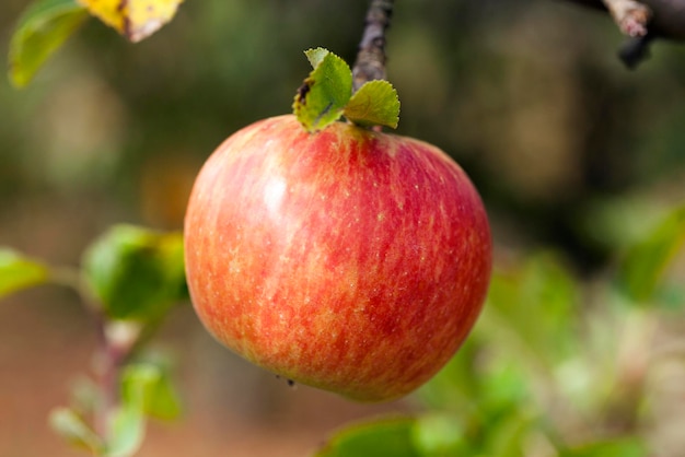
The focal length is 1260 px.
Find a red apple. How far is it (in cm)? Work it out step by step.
Location: (336, 255)
Edge pixels: (189, 202), (480, 307)
Size in pixels = sqrt((480 - 189)^2 + (307 - 202)^2) = 309 px
True size ≈ 7.8 cm
Distance = focal length * true size / size in pixels = 1260 * 7.8 / 309 = 31.8 cm
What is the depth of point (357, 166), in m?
0.315
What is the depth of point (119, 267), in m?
0.404
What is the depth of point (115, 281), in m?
0.407
